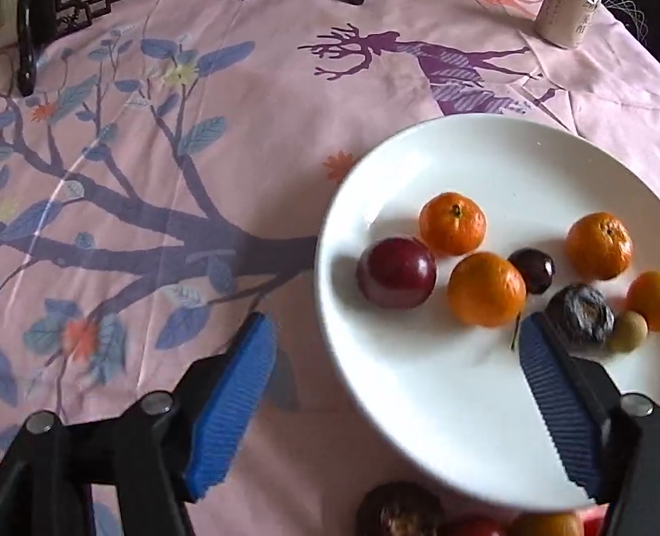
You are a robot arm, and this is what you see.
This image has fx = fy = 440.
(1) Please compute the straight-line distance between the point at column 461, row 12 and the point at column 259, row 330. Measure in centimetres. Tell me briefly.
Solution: Close to 47.5 cm.
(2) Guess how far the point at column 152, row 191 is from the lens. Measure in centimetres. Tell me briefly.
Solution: Close to 27.2 cm.
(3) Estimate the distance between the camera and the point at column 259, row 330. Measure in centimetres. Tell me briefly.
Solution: Around 11.2 cm.
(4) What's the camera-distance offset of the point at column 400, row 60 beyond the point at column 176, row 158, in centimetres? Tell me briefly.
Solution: By about 6.6 cm.
